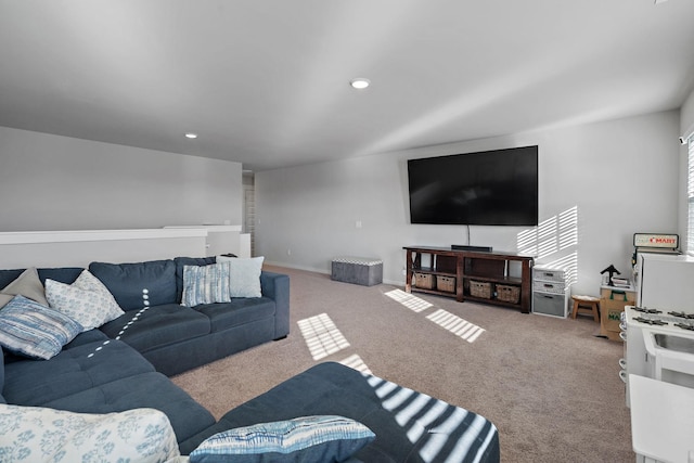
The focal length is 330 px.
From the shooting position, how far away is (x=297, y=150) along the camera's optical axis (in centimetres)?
568

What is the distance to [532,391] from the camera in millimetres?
2328

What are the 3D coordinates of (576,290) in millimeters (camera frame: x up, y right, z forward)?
(-727, 2848, 4156)

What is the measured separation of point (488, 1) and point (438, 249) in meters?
3.53

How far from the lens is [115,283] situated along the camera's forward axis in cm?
272

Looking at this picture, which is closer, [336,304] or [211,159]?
[336,304]

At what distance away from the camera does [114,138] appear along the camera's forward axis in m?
4.80

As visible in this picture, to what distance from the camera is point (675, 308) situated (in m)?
2.09

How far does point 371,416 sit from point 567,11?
2.30m

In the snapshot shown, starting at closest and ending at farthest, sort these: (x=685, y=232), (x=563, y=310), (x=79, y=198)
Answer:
(x=685, y=232)
(x=563, y=310)
(x=79, y=198)

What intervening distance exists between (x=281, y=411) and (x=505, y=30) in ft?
7.89

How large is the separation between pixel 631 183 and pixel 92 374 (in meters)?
5.14

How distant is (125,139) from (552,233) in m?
6.06

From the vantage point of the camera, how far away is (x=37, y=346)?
1.84 meters

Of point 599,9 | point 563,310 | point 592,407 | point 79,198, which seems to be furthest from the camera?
point 79,198

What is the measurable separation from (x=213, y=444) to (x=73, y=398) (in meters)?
1.16

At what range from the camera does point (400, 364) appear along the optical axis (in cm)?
272

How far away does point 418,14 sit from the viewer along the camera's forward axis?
1.87 m

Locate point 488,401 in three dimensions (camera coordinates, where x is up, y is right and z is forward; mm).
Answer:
(-1120, 931, 2201)

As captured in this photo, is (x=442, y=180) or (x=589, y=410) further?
(x=442, y=180)

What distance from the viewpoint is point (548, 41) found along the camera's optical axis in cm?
214

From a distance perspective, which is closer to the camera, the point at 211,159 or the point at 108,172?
the point at 108,172

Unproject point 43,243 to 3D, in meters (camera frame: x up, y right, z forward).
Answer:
(-0.10, -2.66, 2.93)
